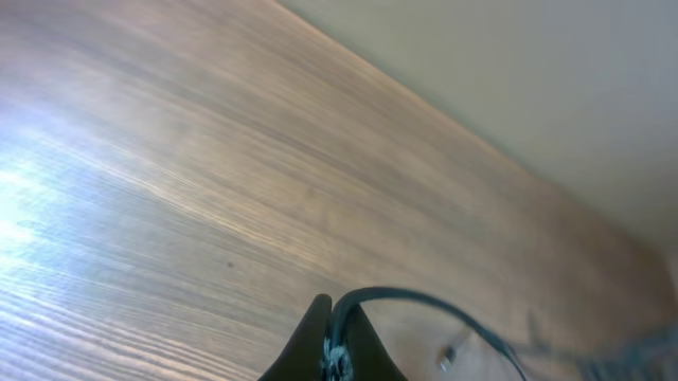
Question: Of point (50, 186) and point (299, 128), which is a longer way from the camera? Format: JSON
Answer: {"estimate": "point (299, 128)"}

Question: What depth would a depth sensor at the camera report for point (469, 110) in mm? Format: JSON
Answer: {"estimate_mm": 644}

Question: which one is more distant point (571, 130) or point (149, 220)
Format: JSON
Answer: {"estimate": "point (571, 130)"}

